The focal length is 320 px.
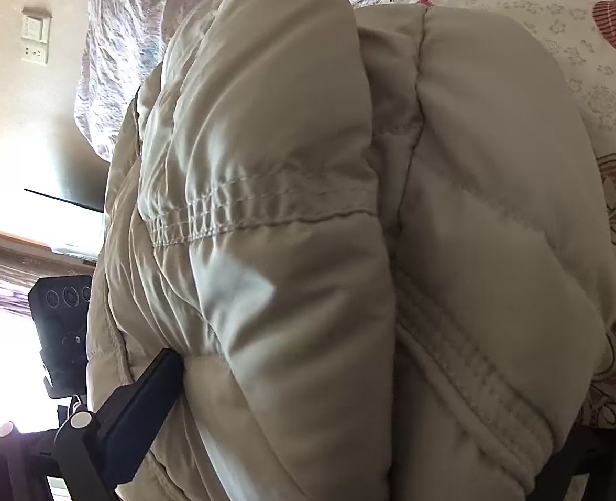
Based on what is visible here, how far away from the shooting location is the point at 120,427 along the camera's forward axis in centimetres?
6.4

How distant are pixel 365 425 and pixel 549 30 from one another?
0.591 feet

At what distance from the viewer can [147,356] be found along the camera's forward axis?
10.8 cm

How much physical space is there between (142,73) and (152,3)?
0.415 feet

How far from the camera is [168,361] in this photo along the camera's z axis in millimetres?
91

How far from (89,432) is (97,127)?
71.1 cm

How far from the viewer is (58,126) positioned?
0.730m

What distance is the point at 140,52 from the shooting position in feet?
1.145

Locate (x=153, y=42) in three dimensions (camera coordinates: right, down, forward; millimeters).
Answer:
(-215, -287, 339)

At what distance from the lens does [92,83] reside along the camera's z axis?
460mm

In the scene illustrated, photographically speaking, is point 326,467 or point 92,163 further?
point 92,163

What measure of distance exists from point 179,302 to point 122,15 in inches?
18.05

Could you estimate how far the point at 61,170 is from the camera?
100.4 centimetres

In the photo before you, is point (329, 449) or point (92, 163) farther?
point (92, 163)

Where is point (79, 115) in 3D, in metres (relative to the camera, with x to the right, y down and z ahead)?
(-0.567, -0.336, 0.601)

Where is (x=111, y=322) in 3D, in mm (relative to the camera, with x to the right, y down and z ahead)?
(-81, 29, 113)

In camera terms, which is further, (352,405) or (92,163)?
(92,163)

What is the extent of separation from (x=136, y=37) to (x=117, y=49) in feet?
0.225

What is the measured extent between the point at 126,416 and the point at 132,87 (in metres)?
0.544

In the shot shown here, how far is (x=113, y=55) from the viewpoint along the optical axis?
37.6cm

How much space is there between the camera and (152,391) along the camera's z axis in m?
0.081
